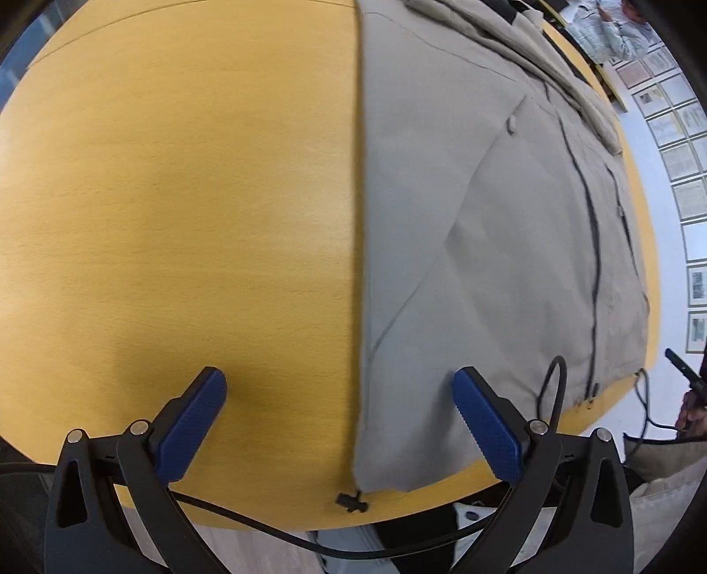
distance from camera to pixel (186, 263) - 134 millimeters
spatial distance pixel (227, 270) to pixel (186, 263) - 26 millimeters
pixel (227, 270) distance to camera - 139 millimeters
pixel (252, 224) observed depth - 142 millimeters
pixel (181, 224) distance from viewpoint - 133 millimeters
pixel (194, 142) to pixel (240, 145) straight line - 32 millimeters
pixel (252, 224)–pixel (228, 134) distance - 66 millimeters
pixel (240, 145) depth (from camera) - 141 millimeters
